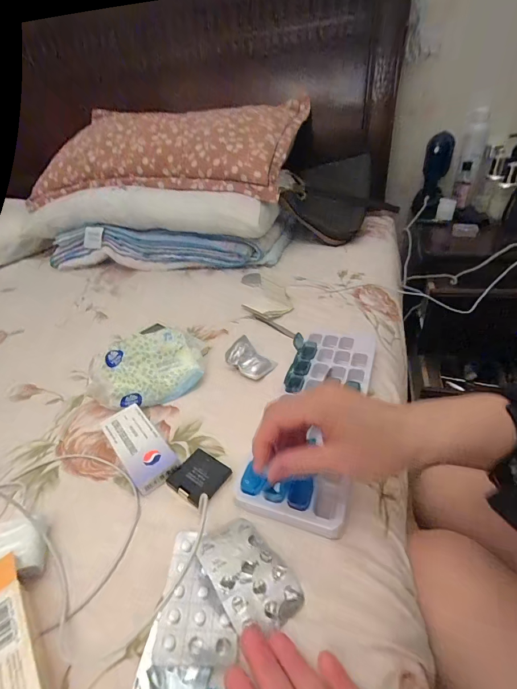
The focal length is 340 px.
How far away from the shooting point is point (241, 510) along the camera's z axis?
0.309 metres

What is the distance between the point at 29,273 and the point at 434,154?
1149 millimetres

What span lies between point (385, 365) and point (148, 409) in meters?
0.323

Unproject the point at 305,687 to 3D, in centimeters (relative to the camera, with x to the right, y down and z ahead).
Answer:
(2.9, 21.2, 20.8)

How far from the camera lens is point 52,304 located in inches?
27.96

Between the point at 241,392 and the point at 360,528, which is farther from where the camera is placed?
the point at 241,392

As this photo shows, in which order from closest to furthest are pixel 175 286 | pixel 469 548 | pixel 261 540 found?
pixel 261 540 → pixel 469 548 → pixel 175 286

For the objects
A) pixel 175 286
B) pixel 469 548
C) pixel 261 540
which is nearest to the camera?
pixel 261 540

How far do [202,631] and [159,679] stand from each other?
35 mm

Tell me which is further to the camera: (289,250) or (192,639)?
(289,250)

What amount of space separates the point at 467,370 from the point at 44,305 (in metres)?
1.015

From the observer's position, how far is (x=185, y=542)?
10.89 inches

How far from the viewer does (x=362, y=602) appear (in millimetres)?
254

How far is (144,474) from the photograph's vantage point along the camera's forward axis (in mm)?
333

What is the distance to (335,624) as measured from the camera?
240 millimetres

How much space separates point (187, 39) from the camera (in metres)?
1.005

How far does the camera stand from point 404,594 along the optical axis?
26.4 cm

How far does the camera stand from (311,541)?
0.282 m

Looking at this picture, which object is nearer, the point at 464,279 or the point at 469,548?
the point at 469,548

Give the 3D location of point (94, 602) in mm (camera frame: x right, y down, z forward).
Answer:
(-127, 199, 260)

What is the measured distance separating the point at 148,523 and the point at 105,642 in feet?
0.280

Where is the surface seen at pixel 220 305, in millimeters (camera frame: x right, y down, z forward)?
(-75, -76, 655)

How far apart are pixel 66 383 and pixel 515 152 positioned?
113.9cm
